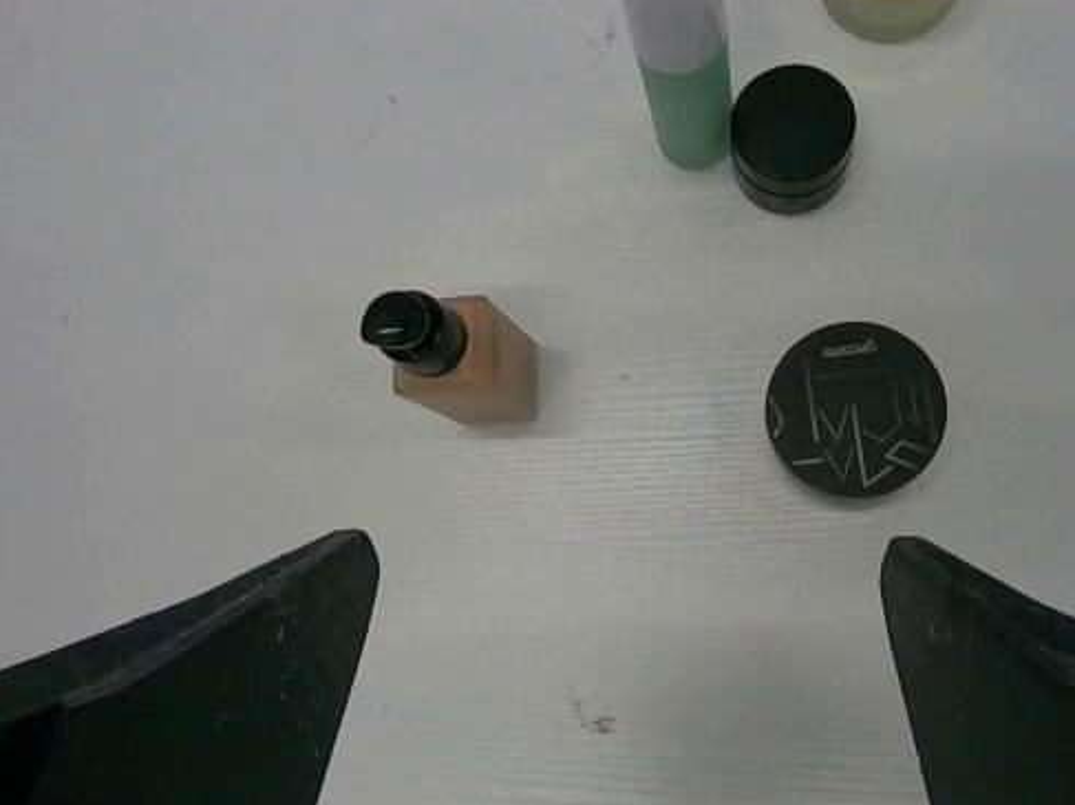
If x runs from the photo's left edge rightward, is the square bottle @ (480, 362)'s x minus the flat black compact's x positive? Format: JSON
Answer: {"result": "no"}
Drawing a vertical divider line midway between the square bottle @ (480, 362) and the flat black compact, which side of it is the flat black compact on, right or left? Format: JSON
Answer: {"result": "right"}
